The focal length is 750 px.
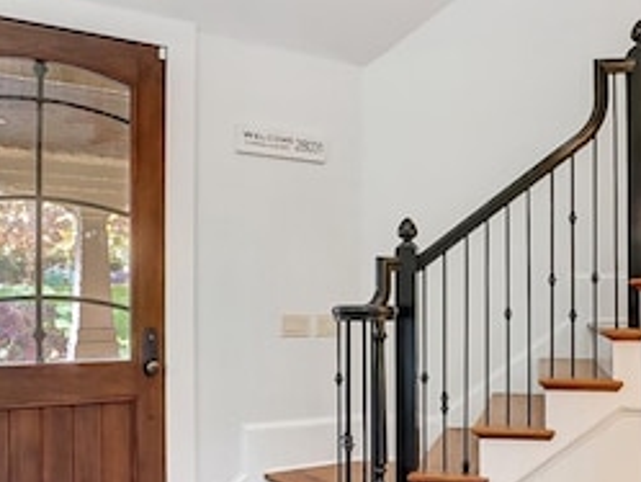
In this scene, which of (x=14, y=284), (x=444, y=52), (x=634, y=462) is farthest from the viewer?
(x=444, y=52)

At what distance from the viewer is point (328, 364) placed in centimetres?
402

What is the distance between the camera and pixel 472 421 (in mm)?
3841

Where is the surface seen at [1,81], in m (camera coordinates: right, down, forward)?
(-1.31, -0.66, 3.54)

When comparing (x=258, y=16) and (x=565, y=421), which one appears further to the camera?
(x=258, y=16)

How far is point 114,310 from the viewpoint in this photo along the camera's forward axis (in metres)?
3.61

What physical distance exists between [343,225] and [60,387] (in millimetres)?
1589

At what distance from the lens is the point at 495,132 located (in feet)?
13.1

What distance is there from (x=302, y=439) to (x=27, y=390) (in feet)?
4.23

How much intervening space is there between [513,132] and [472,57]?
0.48 metres

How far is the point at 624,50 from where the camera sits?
12.2 feet

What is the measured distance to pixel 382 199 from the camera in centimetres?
417

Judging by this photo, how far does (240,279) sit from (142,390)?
698 mm

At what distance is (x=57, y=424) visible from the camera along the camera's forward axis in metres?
3.49

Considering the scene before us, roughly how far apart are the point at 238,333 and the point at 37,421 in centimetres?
94

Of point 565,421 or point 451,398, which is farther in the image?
point 451,398

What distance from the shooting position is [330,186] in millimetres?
4138

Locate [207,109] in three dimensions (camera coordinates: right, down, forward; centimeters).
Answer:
(-51, -62, 387)

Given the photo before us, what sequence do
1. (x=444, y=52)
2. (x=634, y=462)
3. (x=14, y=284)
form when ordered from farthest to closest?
(x=444, y=52) > (x=14, y=284) > (x=634, y=462)

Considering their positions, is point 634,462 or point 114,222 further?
point 114,222

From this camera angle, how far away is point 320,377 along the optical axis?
401 centimetres

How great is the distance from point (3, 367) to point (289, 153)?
1.64 meters

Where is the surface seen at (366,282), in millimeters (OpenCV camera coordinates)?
(278, 236, 4175)
